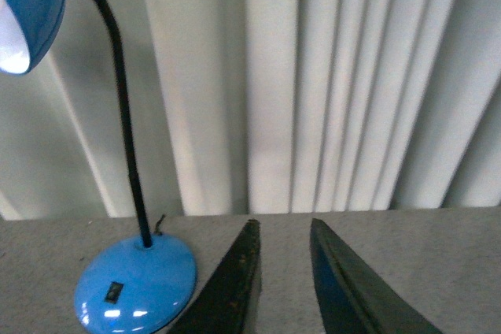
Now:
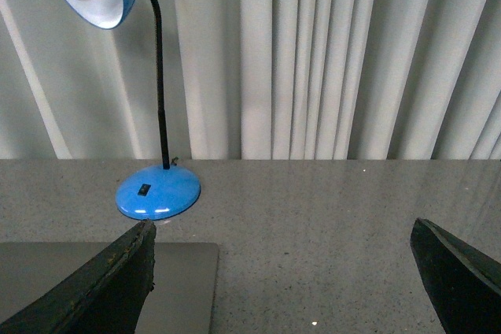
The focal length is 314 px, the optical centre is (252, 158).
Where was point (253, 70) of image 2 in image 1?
[267, 104]
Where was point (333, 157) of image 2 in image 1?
[372, 208]
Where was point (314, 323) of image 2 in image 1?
out of view
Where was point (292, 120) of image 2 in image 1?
[320, 165]
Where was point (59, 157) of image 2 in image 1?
[5, 217]
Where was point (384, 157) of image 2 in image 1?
[437, 206]
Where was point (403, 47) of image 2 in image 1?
[487, 66]
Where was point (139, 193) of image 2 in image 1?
[107, 299]
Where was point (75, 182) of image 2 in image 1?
[21, 263]
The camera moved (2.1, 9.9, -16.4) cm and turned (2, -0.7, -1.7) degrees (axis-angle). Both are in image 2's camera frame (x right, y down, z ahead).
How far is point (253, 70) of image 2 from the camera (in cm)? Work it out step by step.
In image 1: (267, 104)
Lens distortion: small
With the camera's turn undone = (267, 104) rotated by (-2, 0.7, 1.7) degrees = (272, 116)
Shift in y = 116 - 70 = 46 px
Pixels from centre = 116 - 158 = -42 px
Depth = (focal length × move down - pixels from centre × move ahead) / shift = (314 × 9.9 - (-42) × (-16.4)) / 46 = (3108.6 - 688.8) / 46 = 2419.8 / 46 = 52.6 cm
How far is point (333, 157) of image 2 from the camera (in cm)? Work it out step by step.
In image 1: (372, 208)
Lens distortion: small
With the camera's turn undone = (372, 208) rotated by (-2, 0.7, 1.7) degrees = (375, 223)
Shift in y = 223 - 157 = 66 px
Pixels from centre = 223 - 158 = 65 px
Depth = (focal length × move down - pixels from centre × move ahead) / shift = (314 × 9.9 - 65 × (-16.4)) / 66 = (3108.6 - (-1066)) / 66 = 4174.6 / 66 = 63.3 cm
